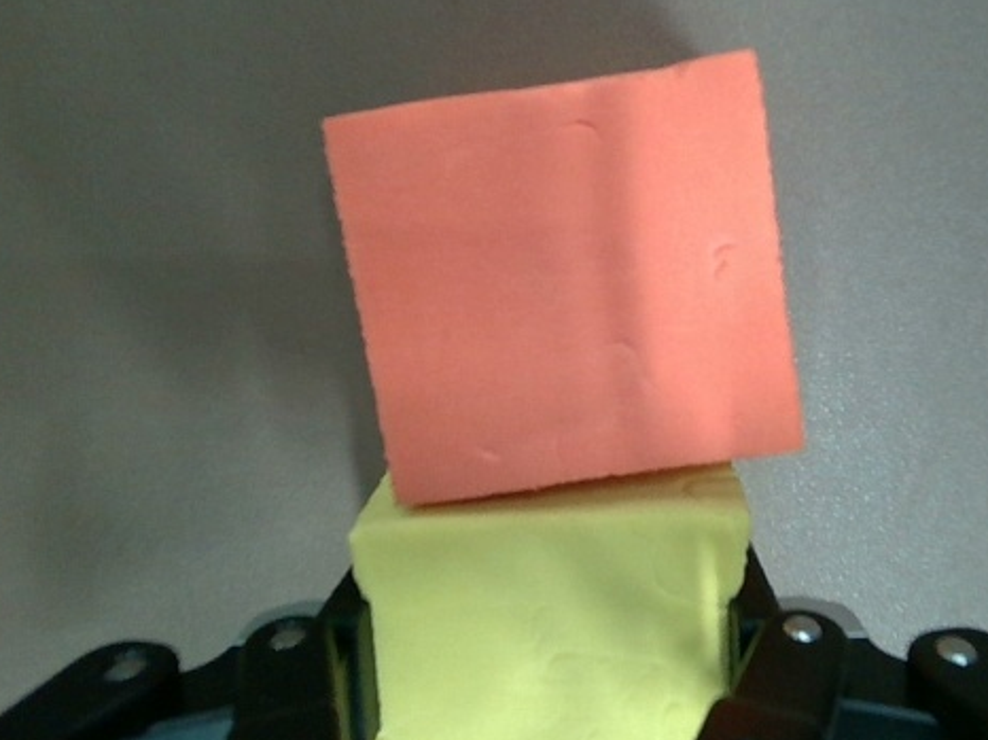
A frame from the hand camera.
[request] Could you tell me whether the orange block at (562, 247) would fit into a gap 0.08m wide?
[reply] Yes
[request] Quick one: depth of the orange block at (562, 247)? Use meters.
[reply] 0.12m
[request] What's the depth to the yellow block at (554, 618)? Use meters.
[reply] 0.12m
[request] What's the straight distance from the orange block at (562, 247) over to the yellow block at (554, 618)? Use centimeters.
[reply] 6cm
